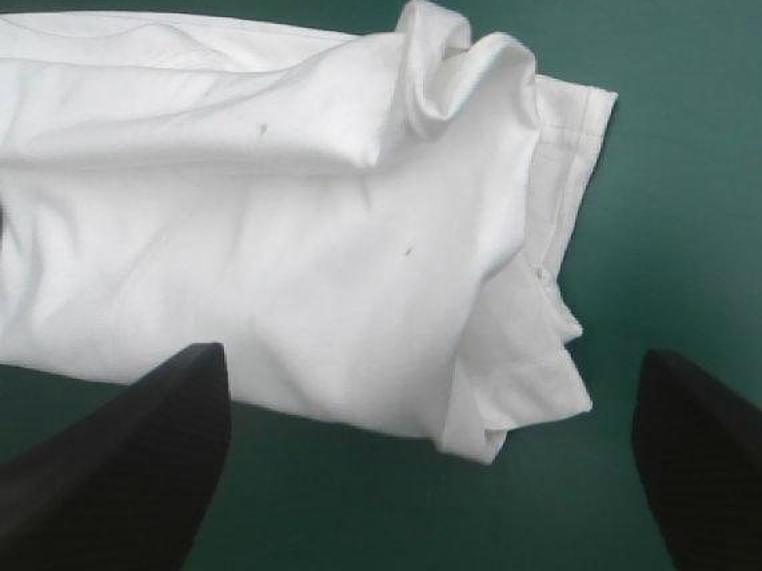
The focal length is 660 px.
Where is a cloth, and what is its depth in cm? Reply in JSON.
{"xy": [419, 267], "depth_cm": 21.6}
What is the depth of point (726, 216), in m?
0.218
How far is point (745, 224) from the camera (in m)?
0.216
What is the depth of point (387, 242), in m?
0.221
